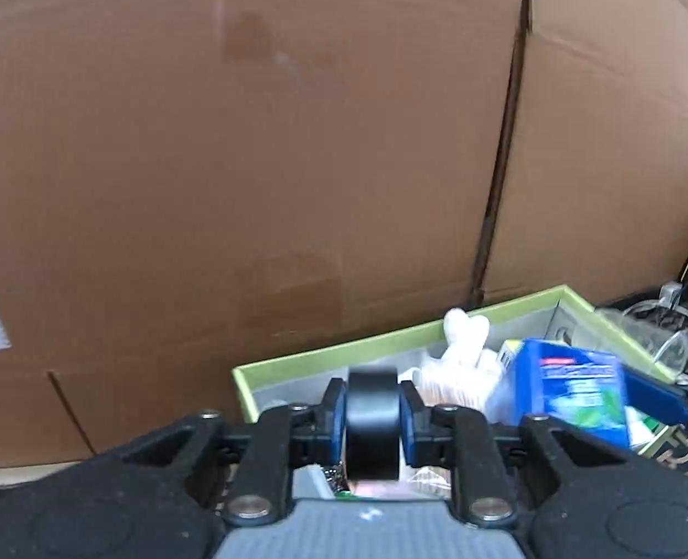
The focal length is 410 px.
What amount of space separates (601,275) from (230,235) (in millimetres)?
432

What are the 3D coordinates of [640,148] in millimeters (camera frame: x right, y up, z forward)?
(341, 156, 368)

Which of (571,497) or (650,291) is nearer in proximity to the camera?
(571,497)

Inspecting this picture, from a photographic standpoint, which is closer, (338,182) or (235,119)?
(235,119)

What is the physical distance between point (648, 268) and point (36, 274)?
68.7 cm

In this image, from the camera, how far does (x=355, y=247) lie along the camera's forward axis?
281 mm

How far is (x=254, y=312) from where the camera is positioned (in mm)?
269

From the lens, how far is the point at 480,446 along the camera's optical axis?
0.08m

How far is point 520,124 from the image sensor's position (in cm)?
28.6

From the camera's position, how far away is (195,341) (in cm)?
25.8

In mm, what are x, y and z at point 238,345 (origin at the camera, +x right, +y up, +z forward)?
(-72, -45, 274)

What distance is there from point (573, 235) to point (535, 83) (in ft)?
0.58

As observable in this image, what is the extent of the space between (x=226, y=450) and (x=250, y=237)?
0.562 feet

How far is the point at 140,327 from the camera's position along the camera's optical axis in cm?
23.6

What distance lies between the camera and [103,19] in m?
0.15

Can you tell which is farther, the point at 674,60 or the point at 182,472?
the point at 674,60

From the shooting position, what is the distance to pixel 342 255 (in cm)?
27.9

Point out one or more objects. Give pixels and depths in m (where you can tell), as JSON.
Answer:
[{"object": "white plastic bag", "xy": [459, 366]}, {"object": "green-rimmed box", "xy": [345, 353], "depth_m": 0.253}]
